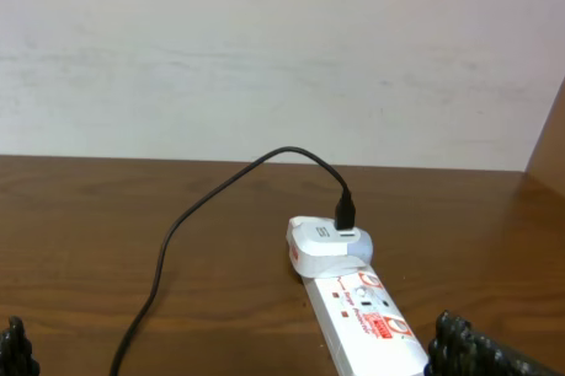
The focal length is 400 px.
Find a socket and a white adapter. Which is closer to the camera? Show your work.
Socket: pixel (361, 317), depth ≈ 30.5 cm
White adapter: pixel (325, 241), depth ≈ 33.7 cm
Comparison: 30.5 < 33.7
Answer: socket
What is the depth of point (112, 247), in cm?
41.4
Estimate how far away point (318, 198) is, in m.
0.528
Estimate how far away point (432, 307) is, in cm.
35.6
